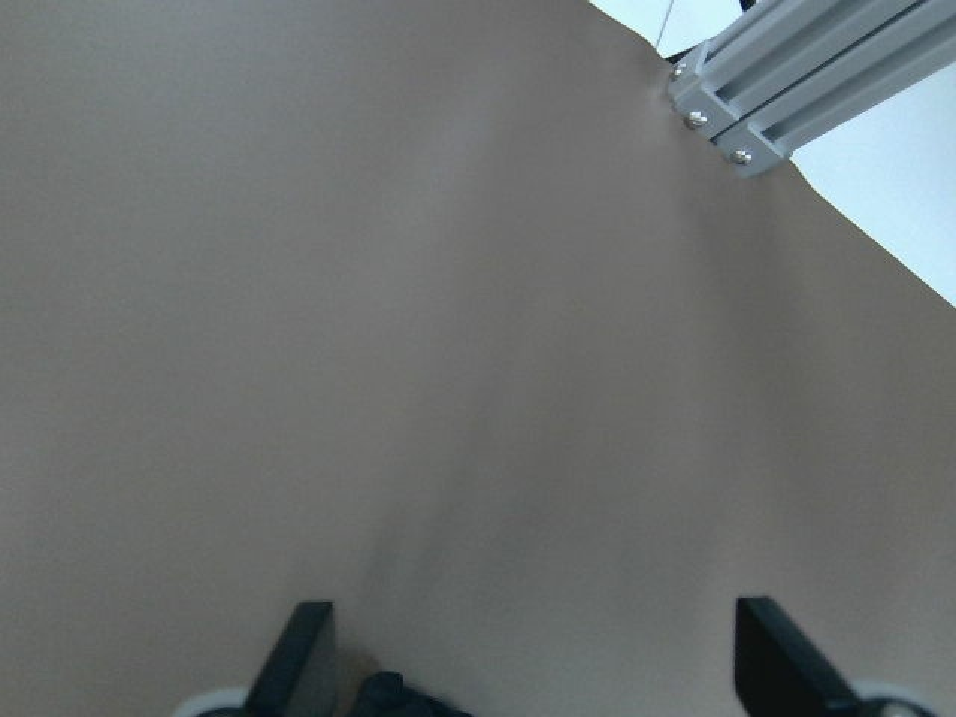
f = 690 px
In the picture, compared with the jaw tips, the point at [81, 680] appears lower.
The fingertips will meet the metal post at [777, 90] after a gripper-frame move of 12.3 cm to the right, 16.4 cm up and 17.2 cm forward.
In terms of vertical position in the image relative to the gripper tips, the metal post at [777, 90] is further up.
